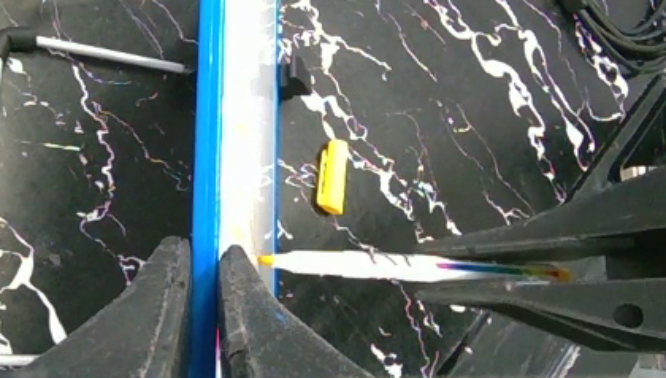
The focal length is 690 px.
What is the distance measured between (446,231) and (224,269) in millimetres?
341

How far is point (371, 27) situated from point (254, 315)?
0.368 metres

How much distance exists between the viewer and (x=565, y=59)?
553mm

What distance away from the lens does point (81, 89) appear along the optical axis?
0.324m

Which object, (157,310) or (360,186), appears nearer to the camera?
(157,310)

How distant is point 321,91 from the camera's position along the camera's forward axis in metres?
0.411

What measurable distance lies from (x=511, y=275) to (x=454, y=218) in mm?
183

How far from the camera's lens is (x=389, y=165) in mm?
433

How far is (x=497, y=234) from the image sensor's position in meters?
0.270

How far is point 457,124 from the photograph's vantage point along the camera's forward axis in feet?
1.554

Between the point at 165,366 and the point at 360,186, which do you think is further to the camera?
the point at 360,186

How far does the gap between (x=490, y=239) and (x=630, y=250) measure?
45 millimetres

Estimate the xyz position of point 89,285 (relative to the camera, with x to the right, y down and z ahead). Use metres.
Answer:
(-0.115, 0.046, 0.312)

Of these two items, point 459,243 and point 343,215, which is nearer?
point 459,243

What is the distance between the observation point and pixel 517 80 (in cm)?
51.6

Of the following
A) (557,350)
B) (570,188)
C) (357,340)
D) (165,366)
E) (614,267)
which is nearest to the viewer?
(165,366)

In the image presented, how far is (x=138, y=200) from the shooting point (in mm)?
334

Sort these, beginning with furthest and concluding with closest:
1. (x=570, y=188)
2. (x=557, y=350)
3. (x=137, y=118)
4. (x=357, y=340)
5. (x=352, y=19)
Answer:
(x=570, y=188) > (x=557, y=350) > (x=352, y=19) > (x=357, y=340) > (x=137, y=118)

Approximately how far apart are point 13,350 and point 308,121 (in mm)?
204

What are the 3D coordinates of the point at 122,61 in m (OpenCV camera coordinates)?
(-0.107, -0.065, 0.337)

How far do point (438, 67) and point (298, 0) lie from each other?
112 millimetres

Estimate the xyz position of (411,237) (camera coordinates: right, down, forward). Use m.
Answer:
(0.046, 0.029, 0.435)

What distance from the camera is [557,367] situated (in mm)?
491
